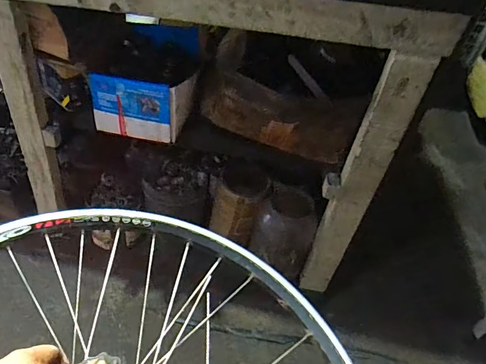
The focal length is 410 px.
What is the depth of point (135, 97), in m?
0.904
